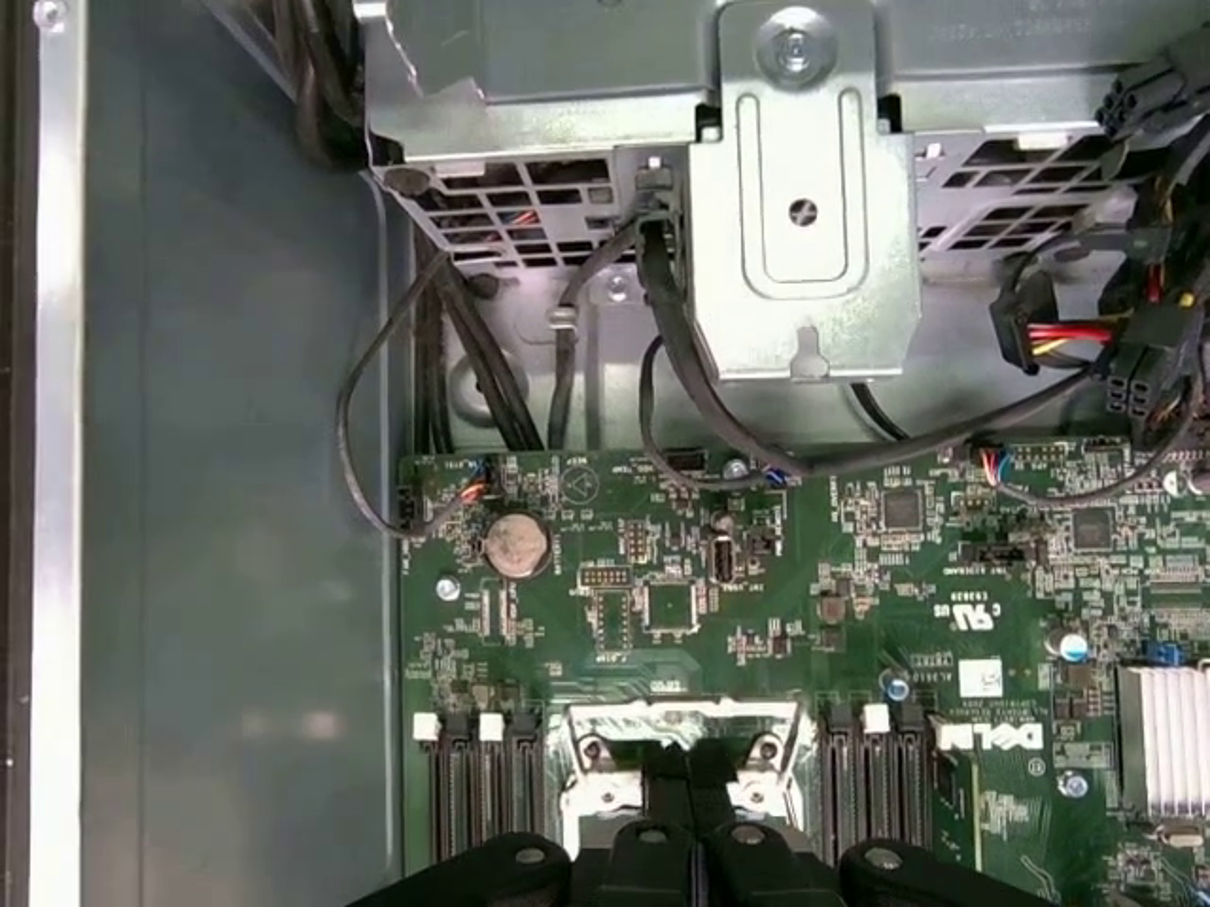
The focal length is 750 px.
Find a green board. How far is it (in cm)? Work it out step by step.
Position in the image: (910, 575)
Opposite edges: (406, 675), (1115, 678)
Apparent size = √((1115 - 406)² + (678 - 675)²) = 709 px
Real size ≈ 22.4 cm
Depth = focal length × real size / apparent size = 750 × 22.4 / 709 = 23.7 cm
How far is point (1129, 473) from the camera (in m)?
0.232
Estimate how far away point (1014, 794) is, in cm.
23.0
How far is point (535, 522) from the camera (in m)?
0.239
